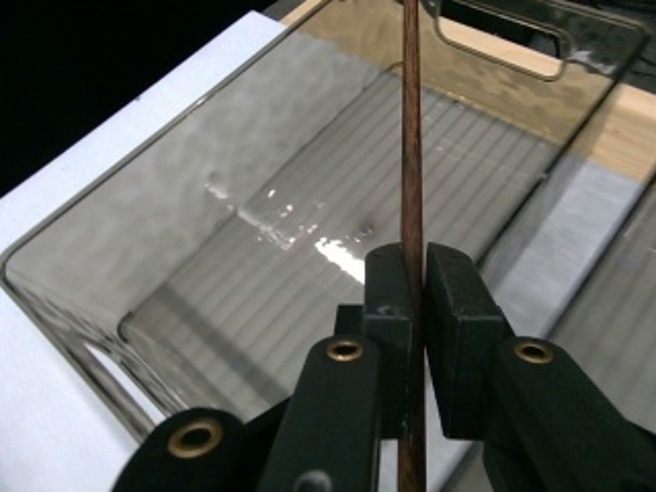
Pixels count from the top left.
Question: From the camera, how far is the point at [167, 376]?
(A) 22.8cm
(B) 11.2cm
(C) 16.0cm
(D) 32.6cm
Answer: A

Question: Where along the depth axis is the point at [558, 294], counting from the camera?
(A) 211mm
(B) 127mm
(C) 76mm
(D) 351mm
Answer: A

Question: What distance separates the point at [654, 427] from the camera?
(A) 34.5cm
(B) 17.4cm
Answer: B

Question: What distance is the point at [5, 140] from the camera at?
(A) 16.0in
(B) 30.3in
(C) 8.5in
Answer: A

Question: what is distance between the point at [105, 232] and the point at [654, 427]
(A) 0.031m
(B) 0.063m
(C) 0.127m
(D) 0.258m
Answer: D

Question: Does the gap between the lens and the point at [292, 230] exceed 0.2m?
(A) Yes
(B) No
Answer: A

